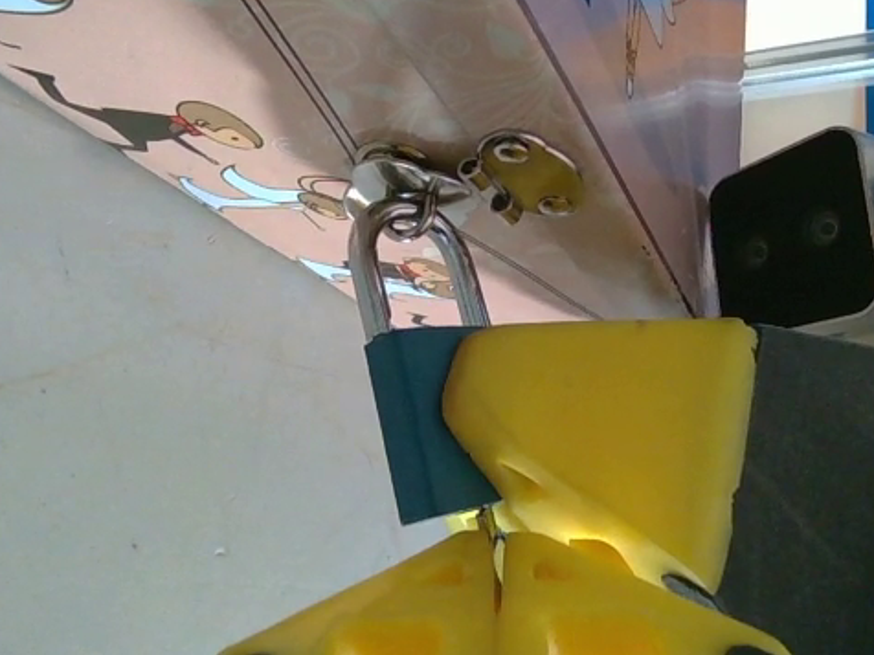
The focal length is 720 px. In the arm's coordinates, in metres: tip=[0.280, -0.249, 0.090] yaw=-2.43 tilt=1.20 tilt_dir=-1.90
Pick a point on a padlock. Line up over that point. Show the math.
Padlock: pixel (439, 481)
Where the gripper would land: (499, 573)
Error right in the picture ≈ -0.006 m
Error up in the picture ≈ 0.013 m
Picture right, in the arm's axes = (cos(yaw), sin(yaw)) = (cos(-2.43), sin(-2.43)) = (-0.757, -0.653)
Picture up, in the arm's axes = (-sin(yaw), cos(yaw)) = (0.653, -0.757)
Move = error right × picture right + error up × picture up = -0.006 × (-0.757, -0.653) + 0.013 × (0.653, -0.757) = (0.013, -0.006) m
Goal = tip + move = (0.280, -0.249) + (0.013, -0.006) = (0.293, -0.255) m
Distance to move = √(0.013² + (-0.006)²) = 0.014 m
Lined up before moving (within 0.02 m)? 0.014 < 0.02, so yes
